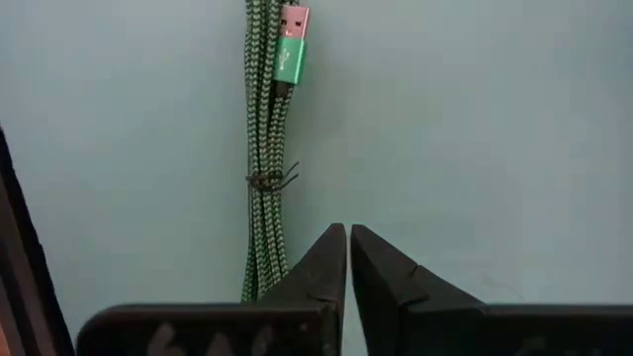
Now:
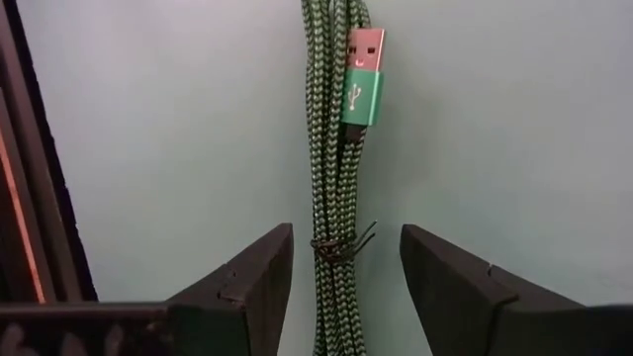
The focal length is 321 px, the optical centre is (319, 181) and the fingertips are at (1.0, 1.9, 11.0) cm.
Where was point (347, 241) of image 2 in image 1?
[275, 177]
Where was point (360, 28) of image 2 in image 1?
[290, 5]
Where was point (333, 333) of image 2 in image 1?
[262, 250]
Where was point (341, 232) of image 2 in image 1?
[270, 169]
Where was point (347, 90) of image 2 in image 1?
[278, 54]
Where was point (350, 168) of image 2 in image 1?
[279, 118]
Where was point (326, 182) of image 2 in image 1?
[259, 127]
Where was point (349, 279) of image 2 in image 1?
[276, 207]
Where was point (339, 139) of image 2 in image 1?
[271, 93]
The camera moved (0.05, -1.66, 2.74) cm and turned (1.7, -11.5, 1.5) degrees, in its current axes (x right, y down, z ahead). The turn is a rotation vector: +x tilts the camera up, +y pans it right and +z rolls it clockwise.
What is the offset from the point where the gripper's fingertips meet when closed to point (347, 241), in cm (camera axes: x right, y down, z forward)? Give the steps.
In image 1: (275, 177)
Lens distortion: small
Corrected for the turn = (275, 177) rotated by (-1.7, 11.5, -1.5) degrees = (340, 187)
Shift in y = 187 - 241 = -54 px
Pixels from centre = 187 - 181 = 6 px
Depth = (focal length · move down - pixels from centre · move ahead) / shift = (321 · (-1.66) - 6 · 2.74) / (-54) = (-532.86 - 16.44) / (-54) = -549.3 / (-54) = 10.2 cm
Right of the camera = (x - centre x) · depth / focal length = (347 - 319) · 10.2 / 321 = 0.9 cm
Down from the camera = (y - centre y) · depth / focal length = (241 - 181) · 10.2 / 321 = 1.9 cm
Offset = (right, down, depth) - fingertips = (0.9, 1.9, 10.2) - (1.0, 1.9, 11.0) = (-0.1, 0.0, -0.8) cm
Between the fingers? yes
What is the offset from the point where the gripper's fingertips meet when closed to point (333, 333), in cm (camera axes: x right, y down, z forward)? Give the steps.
In image 1: (262, 250)
Lens distortion: small
Corrected for the turn = (262, 250) rotated by (-1.7, 11.5, -1.5) degrees = (329, 260)
Shift in y = 260 - 333 = -73 px
Pixels from centre = 260 - 181 = 79 px
Depth = (focal length · move down - pixels from centre · move ahead) / shift = (321 · (-1.66) - 79 · 2.74) / (-73) = (-532.86 - 216.46) / (-73) = -749.32 / (-73) = 10.3 cm
Right of the camera = (x - centre x) · depth / focal length = (333 - 319) · 10.3 / 321 = 0.4 cm
Down from the camera = (y - centre y) · depth / focal length = (333 - 181) · 10.3 / 321 = 4.9 cm
Offset = (right, down, depth) - fingertips = (0.4, 4.9, 10.3) - (1.0, 1.9, 11.0) = (-0.6, 3.0, -0.7) cm
Between the fingers? no
